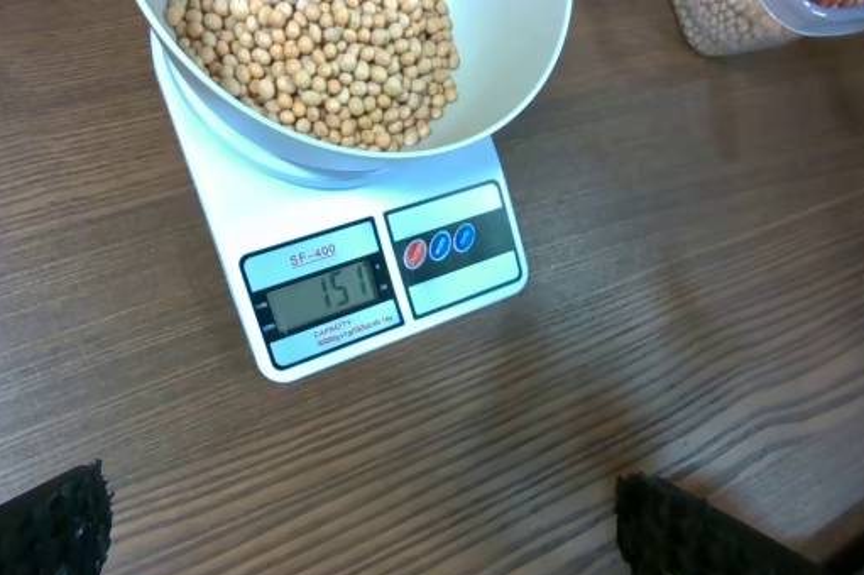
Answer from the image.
gripper has to go right for the white bowl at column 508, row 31? Yes
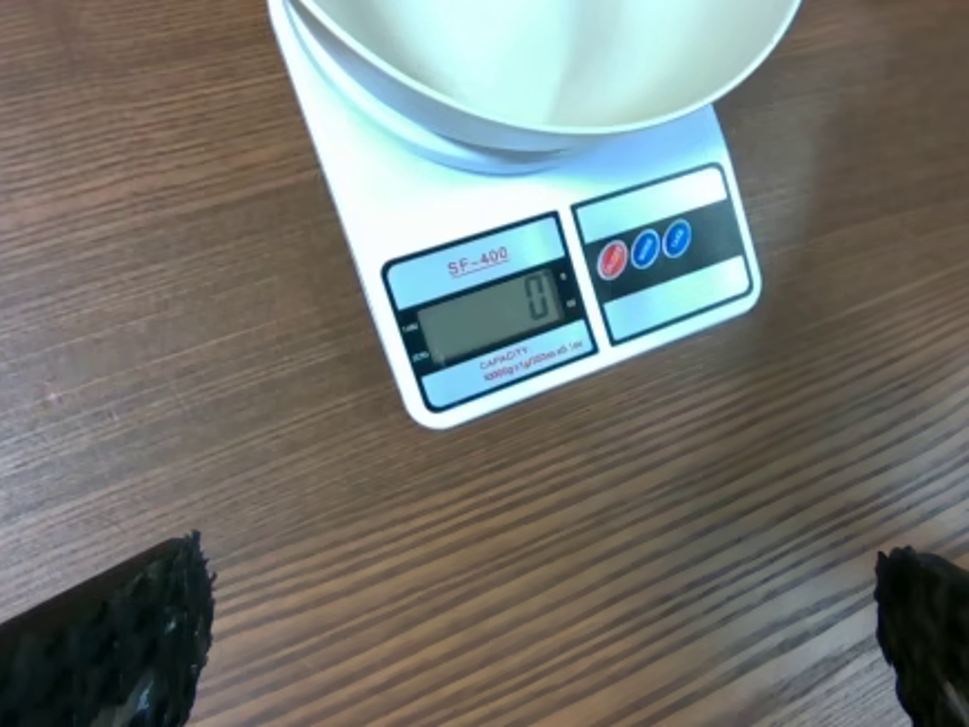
gripper has to go right for the display? No
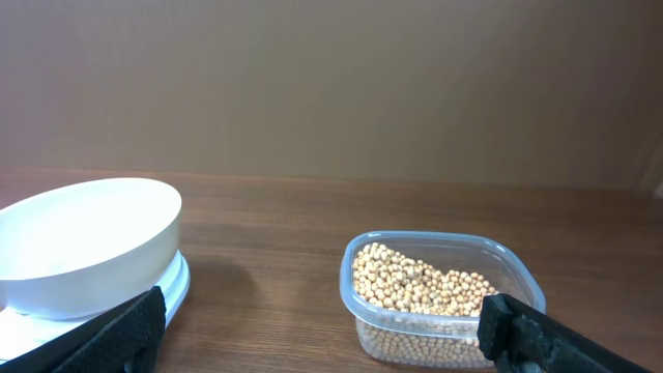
gripper has to go right for the white bowl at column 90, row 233? No
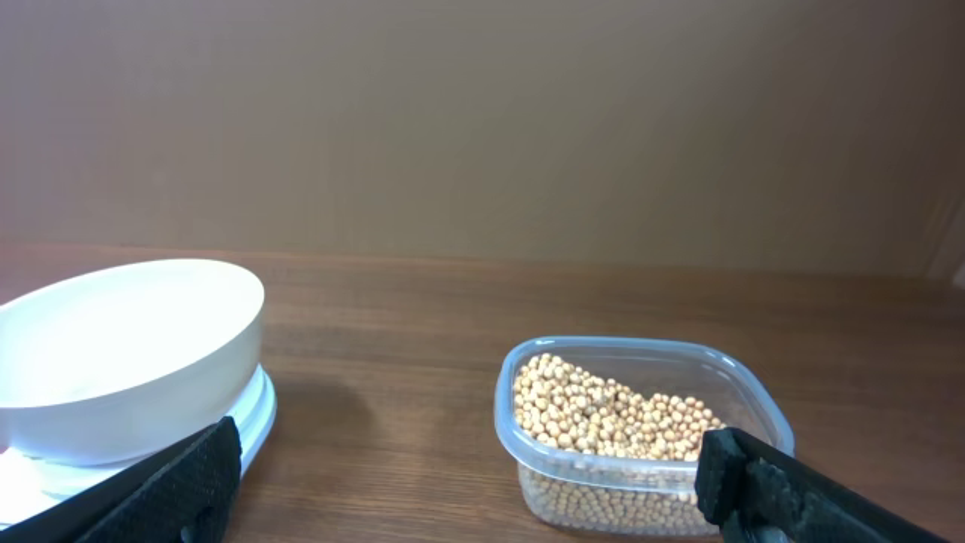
gripper has to go right for the white scale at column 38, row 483? No
